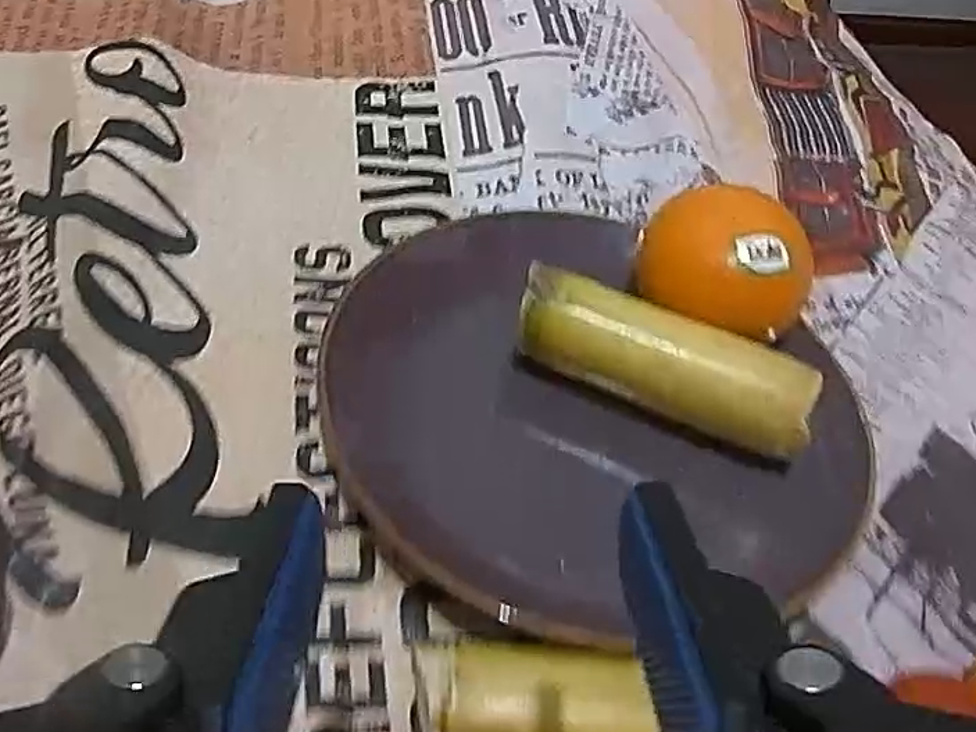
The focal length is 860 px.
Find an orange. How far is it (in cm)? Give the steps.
Position in the image: (725, 254)
Edge pixels: (645, 225), (811, 285)
Size in pixels = √((811 - 645)² + (285 - 225)²) = 177 px
True size ≈ 6.5 cm
Depth = focal length × true size / size in pixels = 860 × 6.5 / 177 = 31.6 cm
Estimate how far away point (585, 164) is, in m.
0.400
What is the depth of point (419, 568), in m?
0.222
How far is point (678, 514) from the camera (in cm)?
10.7
